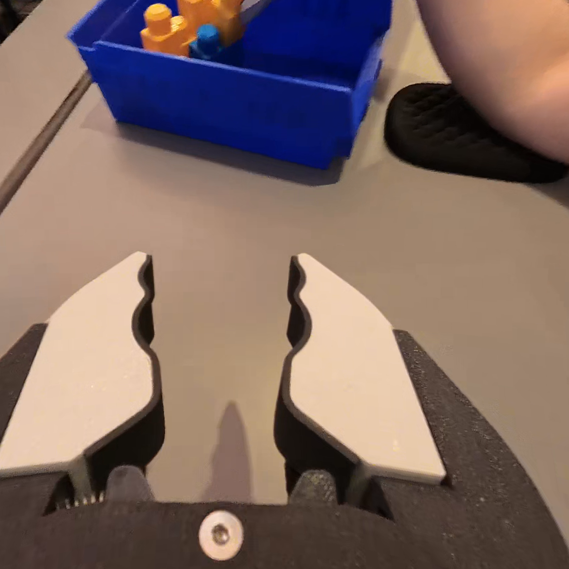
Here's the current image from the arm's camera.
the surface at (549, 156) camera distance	0.40 m
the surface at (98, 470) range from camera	0.06 m
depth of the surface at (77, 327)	0.08 m
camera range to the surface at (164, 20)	0.36 m
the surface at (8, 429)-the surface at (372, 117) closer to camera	The surface at (8, 429)
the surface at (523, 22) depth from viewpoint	0.37 m
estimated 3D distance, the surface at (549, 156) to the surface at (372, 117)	0.18 m
